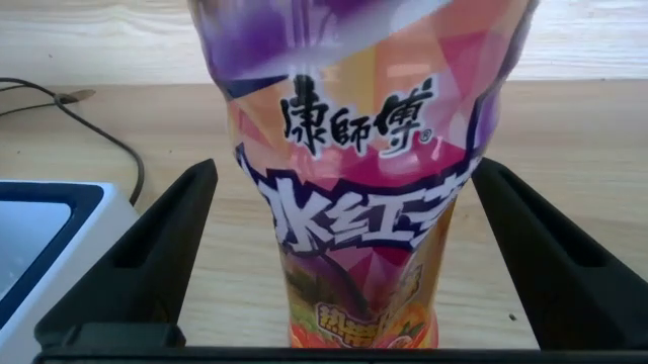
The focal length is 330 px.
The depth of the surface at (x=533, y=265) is 9 cm.
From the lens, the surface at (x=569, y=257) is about 8 cm away.
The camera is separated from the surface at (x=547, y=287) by 8 cm.
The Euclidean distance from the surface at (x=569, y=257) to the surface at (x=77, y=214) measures 19 cm.
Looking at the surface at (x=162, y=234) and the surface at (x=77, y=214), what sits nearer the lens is the surface at (x=162, y=234).
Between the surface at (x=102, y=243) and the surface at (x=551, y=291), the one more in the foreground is the surface at (x=551, y=291).
